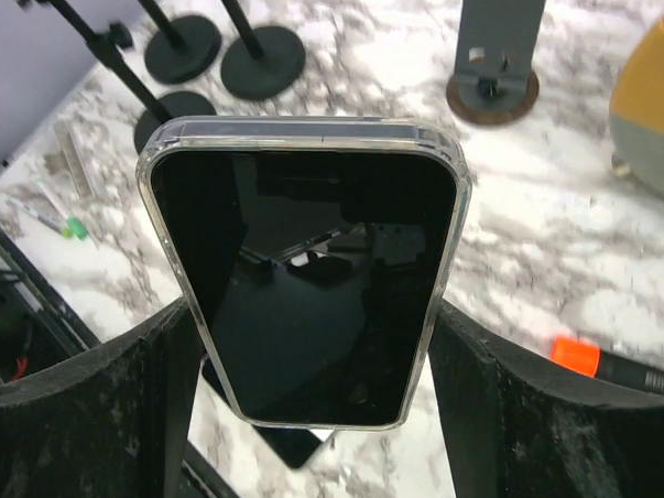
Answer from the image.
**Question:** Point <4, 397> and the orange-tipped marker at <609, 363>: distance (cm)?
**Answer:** They're about 39.6 centimeters apart.

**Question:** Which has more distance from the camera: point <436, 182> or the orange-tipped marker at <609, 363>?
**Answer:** Looks like the orange-tipped marker at <609, 363>.

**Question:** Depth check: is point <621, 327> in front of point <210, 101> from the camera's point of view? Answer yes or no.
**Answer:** Yes

